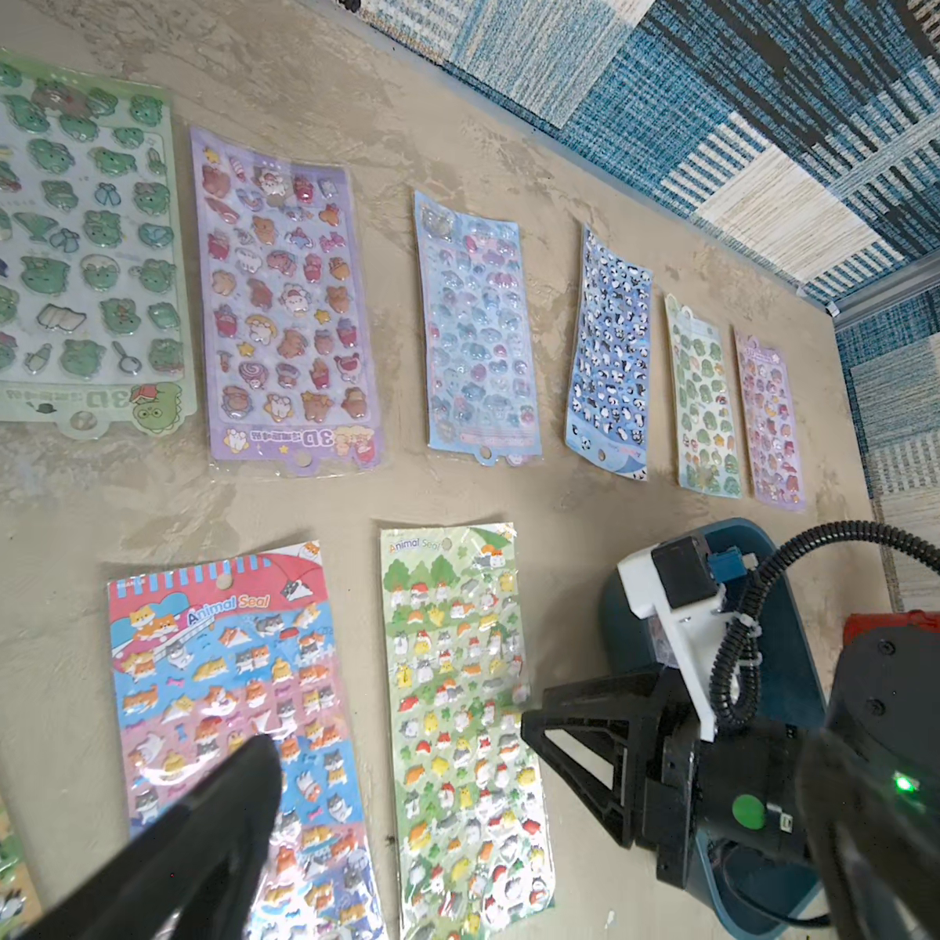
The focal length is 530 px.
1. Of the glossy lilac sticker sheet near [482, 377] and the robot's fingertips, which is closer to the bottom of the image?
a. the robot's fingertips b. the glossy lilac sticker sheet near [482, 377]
a. the robot's fingertips
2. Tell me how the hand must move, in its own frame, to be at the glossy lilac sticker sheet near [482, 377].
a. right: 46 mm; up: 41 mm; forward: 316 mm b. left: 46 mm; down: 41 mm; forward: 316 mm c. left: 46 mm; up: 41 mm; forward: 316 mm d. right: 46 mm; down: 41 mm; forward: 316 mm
b. left: 46 mm; down: 41 mm; forward: 316 mm
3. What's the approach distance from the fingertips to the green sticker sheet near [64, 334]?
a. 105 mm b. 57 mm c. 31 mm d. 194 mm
d. 194 mm
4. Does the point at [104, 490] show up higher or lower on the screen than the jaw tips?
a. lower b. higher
b. higher
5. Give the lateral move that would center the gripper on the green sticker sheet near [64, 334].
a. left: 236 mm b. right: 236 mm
a. left: 236 mm
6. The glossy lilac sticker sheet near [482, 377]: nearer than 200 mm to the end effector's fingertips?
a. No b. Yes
a. No
